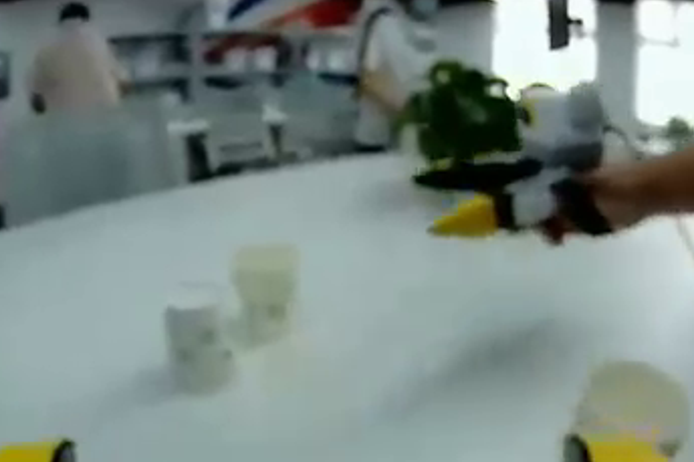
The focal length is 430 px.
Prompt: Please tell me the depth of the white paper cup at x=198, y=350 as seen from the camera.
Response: 345mm

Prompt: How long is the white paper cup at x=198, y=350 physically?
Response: 94mm

